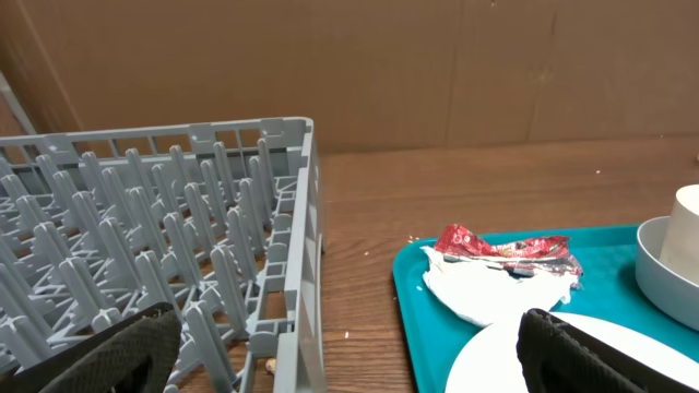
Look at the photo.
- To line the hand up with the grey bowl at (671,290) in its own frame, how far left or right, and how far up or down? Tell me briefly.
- You'd move 9.8 in right and 4.4 in down.
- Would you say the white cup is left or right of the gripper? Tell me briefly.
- Pretty sure it's right.
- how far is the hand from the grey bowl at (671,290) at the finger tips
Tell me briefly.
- About 12.1 in.
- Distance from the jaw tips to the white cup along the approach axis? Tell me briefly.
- Roughly 6.2 in ahead of the tips.
